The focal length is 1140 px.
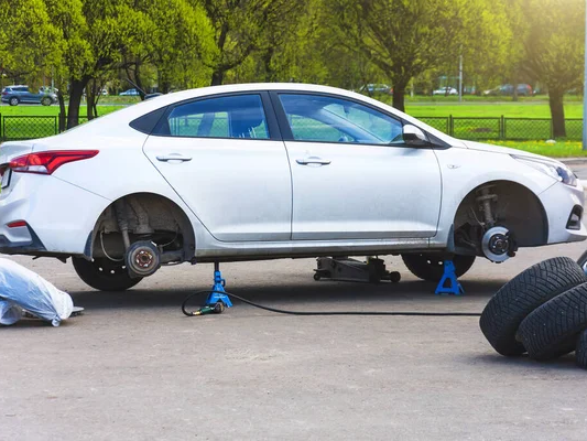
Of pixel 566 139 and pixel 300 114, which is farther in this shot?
pixel 566 139

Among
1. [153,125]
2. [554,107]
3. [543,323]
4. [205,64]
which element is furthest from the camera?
[554,107]

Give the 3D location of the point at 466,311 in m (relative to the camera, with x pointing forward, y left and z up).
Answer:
(8.85, -1.34, -0.71)

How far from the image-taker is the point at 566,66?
137ft

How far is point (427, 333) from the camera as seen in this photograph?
788cm

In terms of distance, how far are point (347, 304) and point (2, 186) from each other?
2.89 metres

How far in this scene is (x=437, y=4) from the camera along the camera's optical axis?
38136 millimetres

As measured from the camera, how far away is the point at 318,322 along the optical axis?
8335mm

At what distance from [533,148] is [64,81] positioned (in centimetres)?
1506

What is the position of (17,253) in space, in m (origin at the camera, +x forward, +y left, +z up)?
(8.73, 2.11, -0.25)

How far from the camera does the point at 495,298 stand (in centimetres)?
704

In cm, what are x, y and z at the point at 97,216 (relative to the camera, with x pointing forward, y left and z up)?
(865, 149, 3)

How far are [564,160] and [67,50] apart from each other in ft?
48.5

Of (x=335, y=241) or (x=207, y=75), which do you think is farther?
(x=207, y=75)

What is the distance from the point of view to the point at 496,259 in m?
9.47

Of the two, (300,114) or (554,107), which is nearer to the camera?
(300,114)

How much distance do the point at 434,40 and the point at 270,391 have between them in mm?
33950

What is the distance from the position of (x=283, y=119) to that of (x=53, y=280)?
2.88 meters

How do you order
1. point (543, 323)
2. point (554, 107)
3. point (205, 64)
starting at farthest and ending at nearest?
1. point (554, 107)
2. point (205, 64)
3. point (543, 323)

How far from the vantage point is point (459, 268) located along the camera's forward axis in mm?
10462

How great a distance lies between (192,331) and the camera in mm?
8027

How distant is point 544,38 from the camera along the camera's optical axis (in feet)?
138

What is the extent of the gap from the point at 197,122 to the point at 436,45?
101 ft
